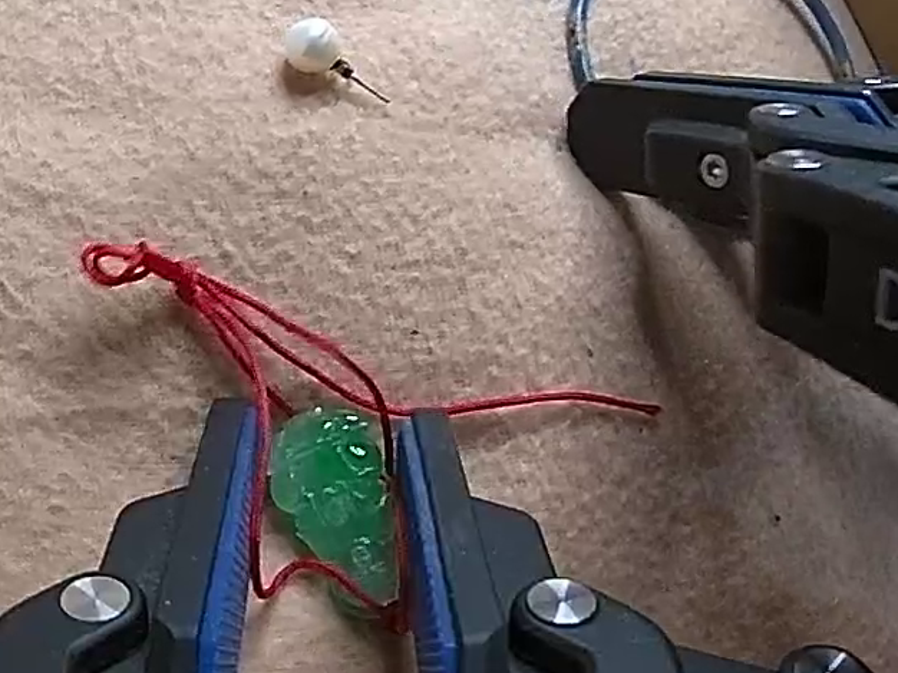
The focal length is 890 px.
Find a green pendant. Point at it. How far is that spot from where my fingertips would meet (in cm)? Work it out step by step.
Where the fingertips would meet: pixel (318, 437), depth ≈ 13.1 cm
Green pendant: pixel (330, 491), depth ≈ 11.7 cm
Ahead = object depth - fingertip depth = 11.7 - 13.1 = -1.4 cm
Right of the fingertips ≈ 0.2 cm
Down from the fingertips ≈ 0.4 cm
Total distance = √(ahead² + right² + down²) = √((-1.4)² + 0.2² + 0.4²) = 1.5 cm
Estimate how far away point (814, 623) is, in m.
0.13
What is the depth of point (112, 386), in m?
0.12
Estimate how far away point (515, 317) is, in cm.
13.5
